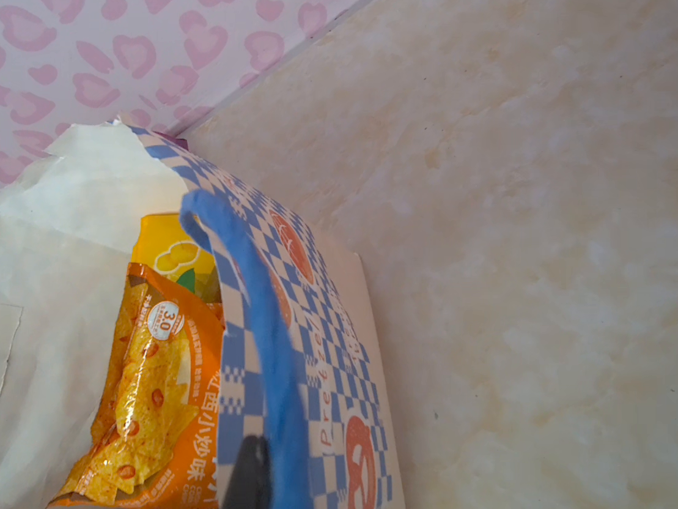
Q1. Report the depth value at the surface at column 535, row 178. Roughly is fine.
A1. 0.37 meters

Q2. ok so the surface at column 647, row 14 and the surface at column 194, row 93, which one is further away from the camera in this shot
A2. the surface at column 194, row 93

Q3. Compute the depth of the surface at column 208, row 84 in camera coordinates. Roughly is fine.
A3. 0.58 meters

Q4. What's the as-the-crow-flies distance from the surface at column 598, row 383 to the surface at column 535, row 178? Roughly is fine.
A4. 0.15 meters

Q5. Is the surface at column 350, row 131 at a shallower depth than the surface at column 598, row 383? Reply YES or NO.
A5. NO

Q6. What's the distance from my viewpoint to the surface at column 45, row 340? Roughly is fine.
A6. 0.28 meters

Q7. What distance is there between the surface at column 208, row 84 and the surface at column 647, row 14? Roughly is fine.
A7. 0.50 meters

